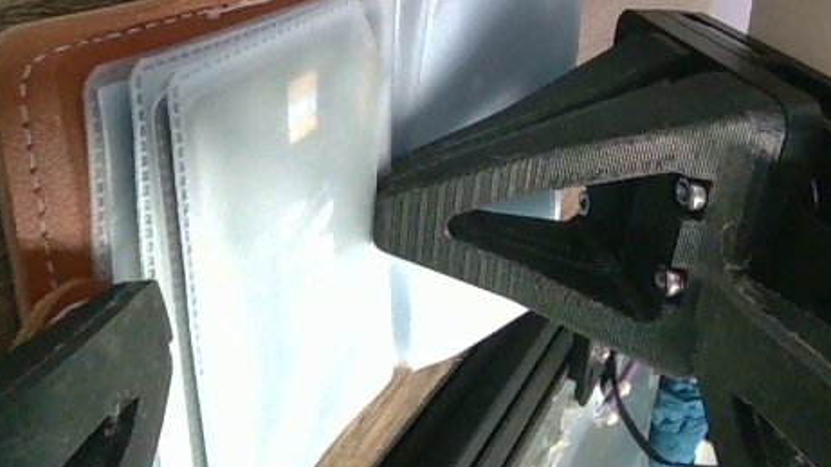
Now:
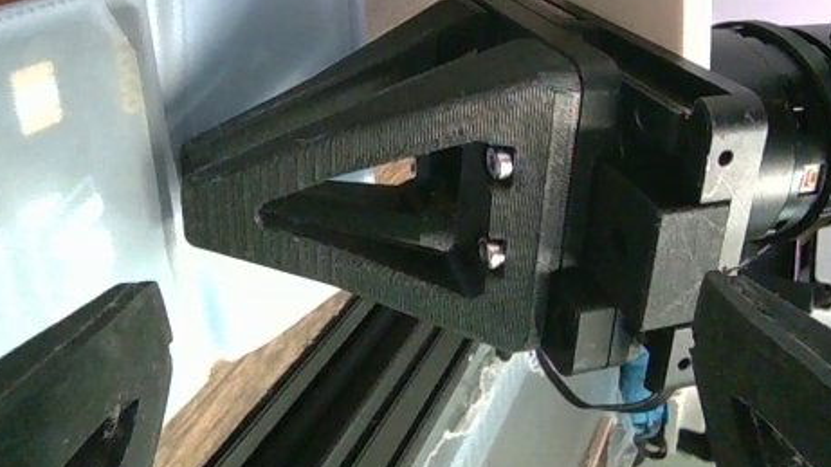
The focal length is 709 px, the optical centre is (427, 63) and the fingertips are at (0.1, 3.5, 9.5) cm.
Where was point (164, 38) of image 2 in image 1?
[406, 50]
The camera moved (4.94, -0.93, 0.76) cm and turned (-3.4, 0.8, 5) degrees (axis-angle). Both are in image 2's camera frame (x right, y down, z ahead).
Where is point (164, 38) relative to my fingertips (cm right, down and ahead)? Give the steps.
Match in image 1: (406, 50)
Lens distortion: small
Corrected for the turn = (406, 50) rotated by (3.4, -0.8, -5) degrees = (393, 10)
Parallax in x = 393 - 164 = 229 px
Pixels from centre = 393 - 427 = -34 px
Depth = (focal length · move right - pixels from centre · move ahead) / parallax = (709 · 4.94 - (-34) · 0.76) / 229 = (3502.46 - (-25.84)) / 229 = 3528.3 / 229 = 15.4 cm
Right of the camera = (x - centre x) · depth / focal length = (164 - 427) · 15.4 / 709 = -5.7 cm
Down from the camera = (y - centre y) · depth / focal length = (38 - 63) · 15.4 / 709 = -0.5 cm
From the fingertips = (right, down, depth) - fingertips = (-5.7, -0.5, 15.4) - (0.1, 3.5, 9.5) = (-5.8, -4.0, 5.9) cm
If I closed now, would that point be between the fingertips? no
